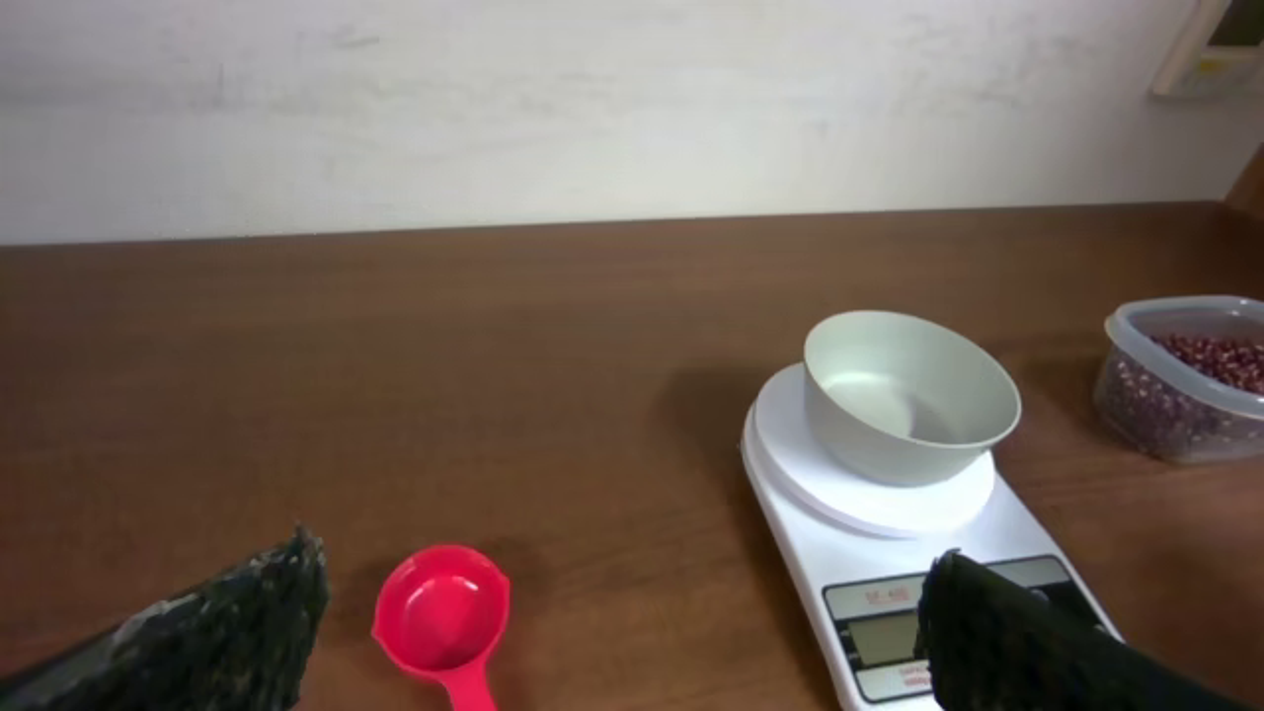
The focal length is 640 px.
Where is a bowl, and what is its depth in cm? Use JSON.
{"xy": [915, 405], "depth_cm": 40.7}
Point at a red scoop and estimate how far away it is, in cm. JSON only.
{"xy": [441, 619], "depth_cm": 30.6}
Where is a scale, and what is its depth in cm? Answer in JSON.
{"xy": [862, 532], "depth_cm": 34.8}
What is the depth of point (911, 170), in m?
0.735
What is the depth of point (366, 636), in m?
0.305
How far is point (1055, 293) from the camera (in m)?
0.638
